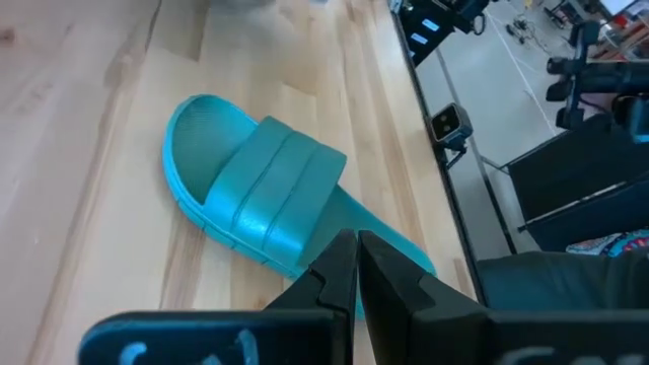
- Quick one: the spot at pixel (289, 66) or the spot at pixel (51, 310), which is farther out from the camera?
- The spot at pixel (289, 66) is the more distant one.
- What distance is the spot at pixel (34, 253) from the camera at?
- It's roughly 7.0 inches from the lens.
- What is the depth value of the spot at pixel (135, 248)?
- Roughly 7.9 inches.
- Give me the depth of the spot at pixel (357, 78).
- About 15.3 inches.
- Say the depth of the spot at pixel (121, 261).
- The camera is 7.7 inches from the spot at pixel (121, 261).
- Can you measure the spot at pixel (34, 253) to the spot at pixel (51, 310)?
- I get 1.3 inches.
